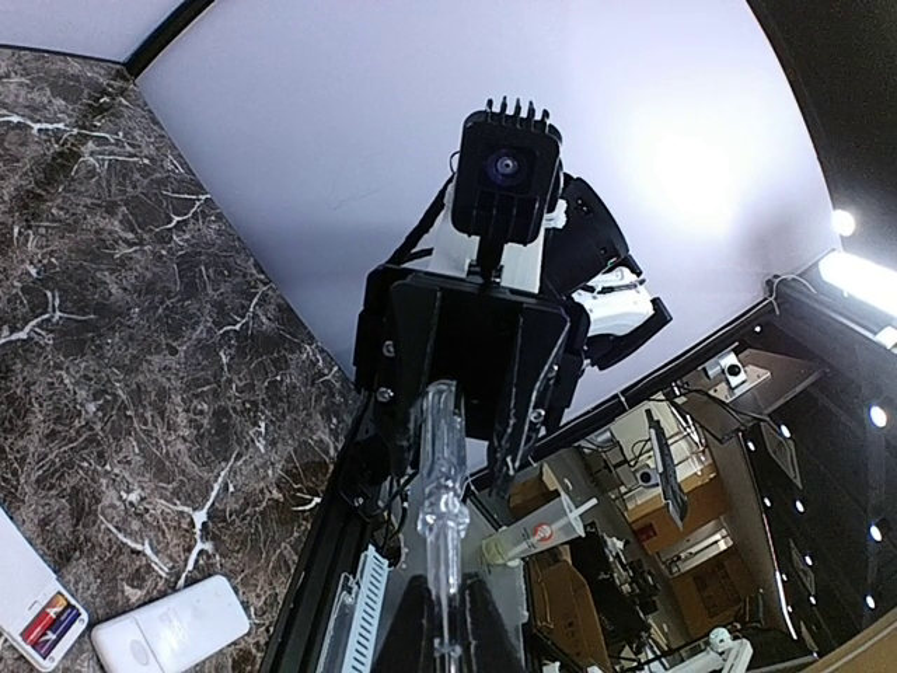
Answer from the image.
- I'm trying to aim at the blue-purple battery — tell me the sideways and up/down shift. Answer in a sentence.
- Jog 23.0 cm to the left and 15.1 cm down.
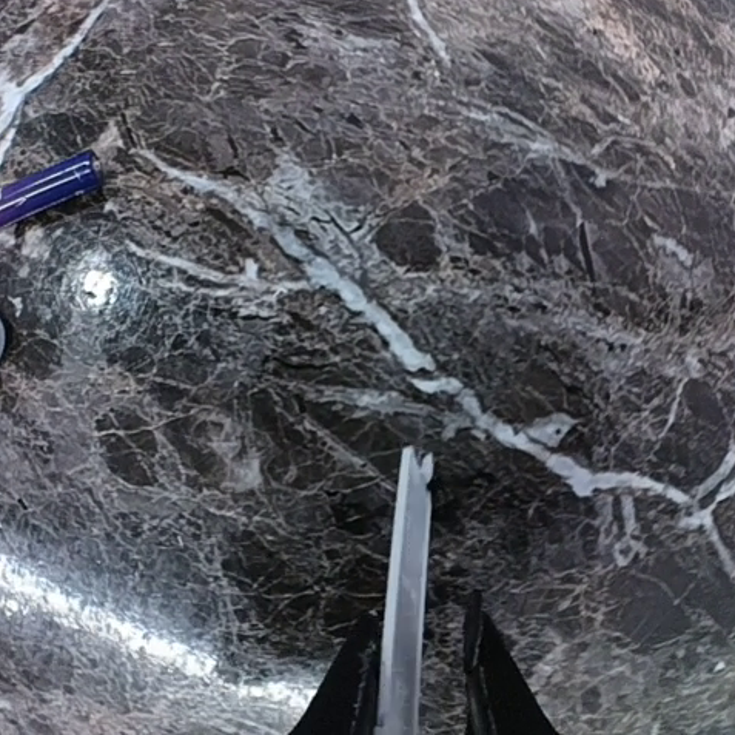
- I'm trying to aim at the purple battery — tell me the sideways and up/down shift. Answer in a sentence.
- Jog 8.3 cm to the left and 8.4 cm up.
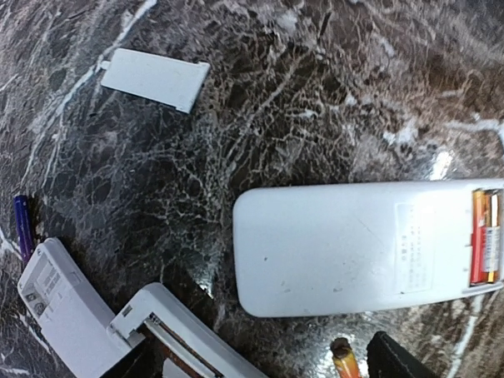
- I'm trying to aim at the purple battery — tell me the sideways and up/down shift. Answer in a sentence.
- Jog 15.5 cm to the left and 3.1 cm up.
